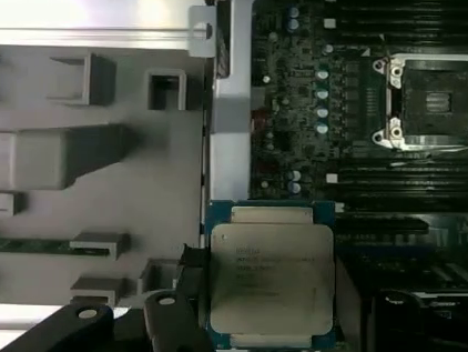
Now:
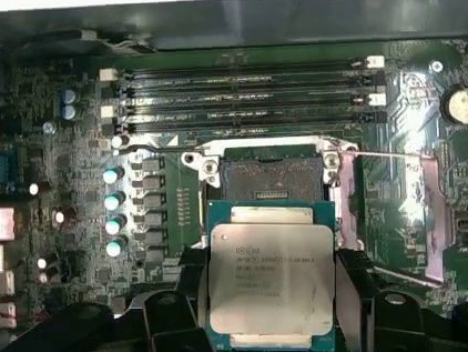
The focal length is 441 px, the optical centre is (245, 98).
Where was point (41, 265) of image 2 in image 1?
[269, 137]
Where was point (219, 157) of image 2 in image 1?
[401, 65]
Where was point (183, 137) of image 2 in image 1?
[374, 49]
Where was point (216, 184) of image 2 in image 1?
[398, 86]
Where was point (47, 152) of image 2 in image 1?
[269, 55]
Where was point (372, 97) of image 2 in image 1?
out of view
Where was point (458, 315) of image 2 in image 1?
on the gripper
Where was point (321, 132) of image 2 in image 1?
out of view
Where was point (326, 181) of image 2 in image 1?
out of view
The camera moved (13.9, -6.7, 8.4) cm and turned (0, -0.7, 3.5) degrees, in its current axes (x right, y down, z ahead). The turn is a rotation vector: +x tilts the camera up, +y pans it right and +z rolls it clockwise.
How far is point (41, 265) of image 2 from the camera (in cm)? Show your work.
Match in image 1: (269, 137)
Lens distortion: small
With the camera's turn undone = (269, 137) rotated by (0, 0.7, -3.5) degrees = (277, 135)
Parallax in x = 277 - 41 = 236 px
Pixels from centre = 277 - 245 = 32 px
Depth = (focal length · move right - pixels from centre · move ahead) / parallax = (441 · 13.9 - 32 · 8.4) / 236 = (6129.9 - 268.8) / 236 = 5861.1 / 236 = 24.8 cm
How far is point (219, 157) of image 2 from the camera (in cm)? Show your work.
Match in image 1: (401, 65)
Lens distortion: small
With the camera's turn undone = (401, 65) rotated by (0, 0.7, -3.5) degrees = (405, 55)
Parallax in x = 405 - 219 = 186 px
Pixels from centre = 405 - 245 = 160 px
Depth = (focal length · move right - pixels from centre · move ahead) / parallax = (441 · 13.9 - 160 · 8.4) / 186 = (6129.9 - 1344) / 186 = 4785.9 / 186 = 25.7 cm
